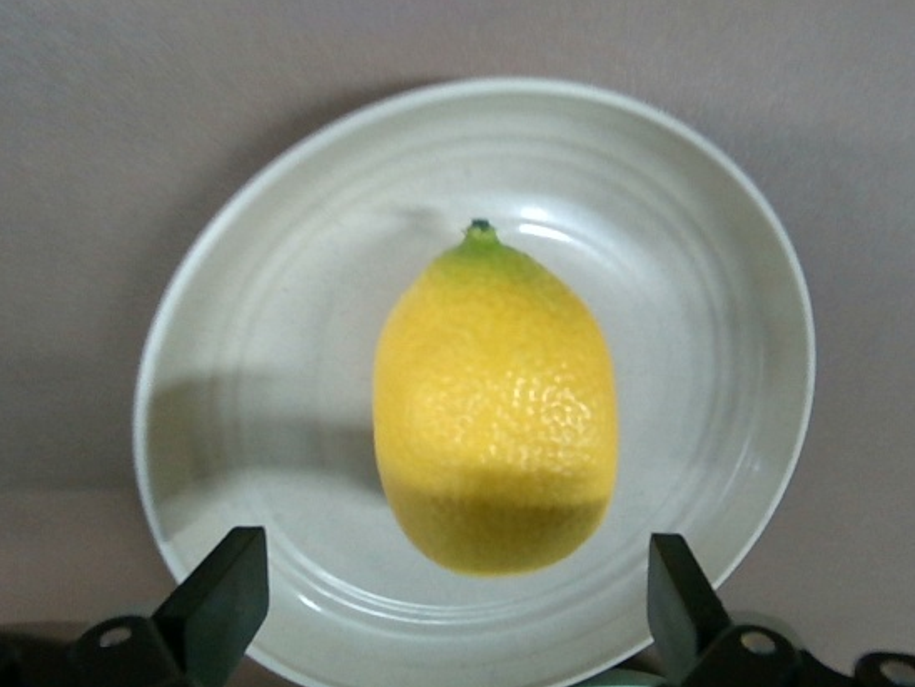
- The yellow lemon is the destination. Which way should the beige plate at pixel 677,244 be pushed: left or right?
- left
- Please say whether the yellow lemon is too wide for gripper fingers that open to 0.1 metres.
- no
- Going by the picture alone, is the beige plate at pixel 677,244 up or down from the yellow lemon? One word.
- up
